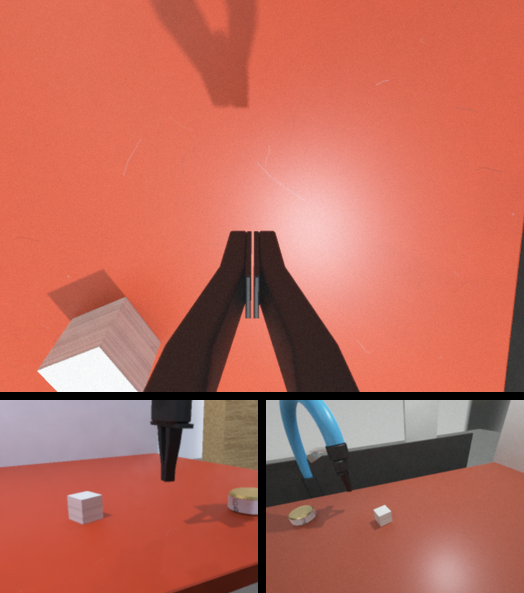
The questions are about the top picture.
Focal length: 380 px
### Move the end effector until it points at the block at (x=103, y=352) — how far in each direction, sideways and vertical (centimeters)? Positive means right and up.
[-8.6, -9.0]

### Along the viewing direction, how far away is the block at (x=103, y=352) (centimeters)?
21.5

